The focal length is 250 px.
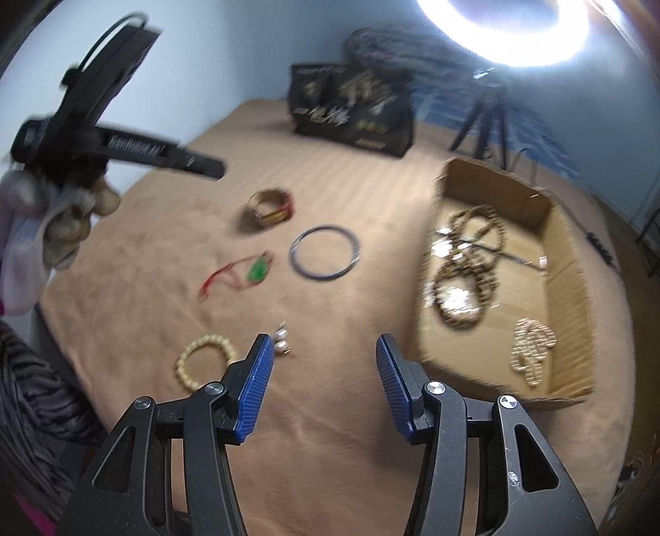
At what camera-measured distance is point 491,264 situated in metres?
0.235

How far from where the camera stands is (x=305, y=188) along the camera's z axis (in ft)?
1.104

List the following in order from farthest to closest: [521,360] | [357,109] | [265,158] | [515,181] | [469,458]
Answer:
[265,158]
[357,109]
[515,181]
[521,360]
[469,458]

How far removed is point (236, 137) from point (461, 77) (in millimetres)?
963

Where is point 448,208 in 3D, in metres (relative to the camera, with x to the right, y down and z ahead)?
(0.156, -0.082, 0.286)

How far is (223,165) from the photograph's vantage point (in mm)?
194

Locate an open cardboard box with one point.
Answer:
(578,313)

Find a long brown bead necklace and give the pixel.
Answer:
[466, 264]

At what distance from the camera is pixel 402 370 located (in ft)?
0.276

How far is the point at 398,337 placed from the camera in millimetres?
207

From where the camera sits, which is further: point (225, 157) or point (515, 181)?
point (225, 157)

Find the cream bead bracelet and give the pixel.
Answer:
(202, 363)

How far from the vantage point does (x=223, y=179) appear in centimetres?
37.0

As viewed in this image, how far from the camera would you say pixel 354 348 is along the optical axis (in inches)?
8.06

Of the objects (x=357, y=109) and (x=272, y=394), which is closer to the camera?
(x=272, y=394)

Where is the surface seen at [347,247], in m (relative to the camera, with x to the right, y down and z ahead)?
(0.024, -0.029, 0.268)

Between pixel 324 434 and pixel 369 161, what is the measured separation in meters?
0.375

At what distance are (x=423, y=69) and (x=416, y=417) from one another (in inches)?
47.91

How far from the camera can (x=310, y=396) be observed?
0.606ft

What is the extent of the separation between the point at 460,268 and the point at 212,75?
2.265ft

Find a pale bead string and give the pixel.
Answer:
(532, 351)
